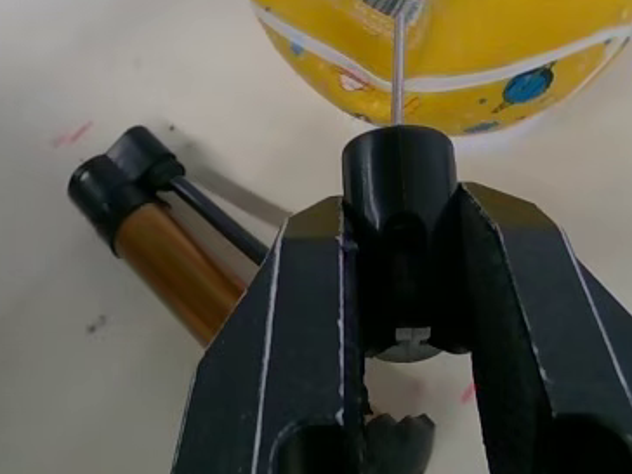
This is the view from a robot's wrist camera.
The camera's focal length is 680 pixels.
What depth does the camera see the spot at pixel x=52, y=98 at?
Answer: 14 in.
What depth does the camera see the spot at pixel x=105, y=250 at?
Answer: 12 in.
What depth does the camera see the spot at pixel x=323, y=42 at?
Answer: 10 in.
